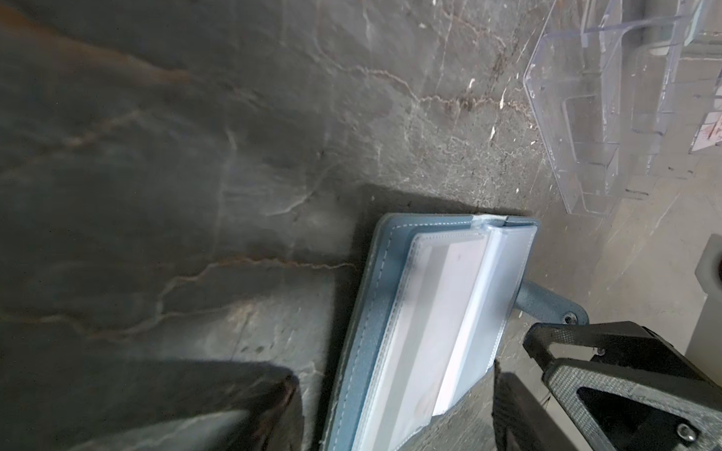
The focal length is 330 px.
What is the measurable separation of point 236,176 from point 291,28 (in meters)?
0.029

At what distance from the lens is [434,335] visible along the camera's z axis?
5.25 inches

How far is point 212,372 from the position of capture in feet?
0.263

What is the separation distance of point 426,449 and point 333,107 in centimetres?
20.0

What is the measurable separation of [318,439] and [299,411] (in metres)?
0.031

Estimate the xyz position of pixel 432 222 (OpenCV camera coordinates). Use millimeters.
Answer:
(24, -1, 108)

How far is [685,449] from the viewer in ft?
0.478

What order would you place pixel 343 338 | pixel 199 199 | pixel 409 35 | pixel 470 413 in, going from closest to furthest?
1. pixel 199 199
2. pixel 409 35
3. pixel 343 338
4. pixel 470 413

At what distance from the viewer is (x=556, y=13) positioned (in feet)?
0.471

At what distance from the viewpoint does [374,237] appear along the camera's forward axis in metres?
0.094

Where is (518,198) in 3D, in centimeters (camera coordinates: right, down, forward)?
(9.2, -1.5, 18.3)

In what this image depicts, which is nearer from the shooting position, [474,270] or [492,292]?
[474,270]

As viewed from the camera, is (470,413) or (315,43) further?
(470,413)

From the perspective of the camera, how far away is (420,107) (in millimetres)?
99

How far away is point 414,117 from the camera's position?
0.323 ft

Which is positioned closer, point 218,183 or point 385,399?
point 218,183

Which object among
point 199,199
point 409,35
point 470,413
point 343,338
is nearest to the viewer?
point 199,199

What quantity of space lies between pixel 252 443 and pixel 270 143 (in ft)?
0.188

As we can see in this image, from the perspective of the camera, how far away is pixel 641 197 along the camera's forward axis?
61.9cm

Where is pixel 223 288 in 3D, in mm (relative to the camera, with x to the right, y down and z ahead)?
(-28, 12, 75)

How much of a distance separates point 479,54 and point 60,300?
123mm

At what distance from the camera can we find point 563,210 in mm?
273

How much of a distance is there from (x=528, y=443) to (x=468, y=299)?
8.2cm
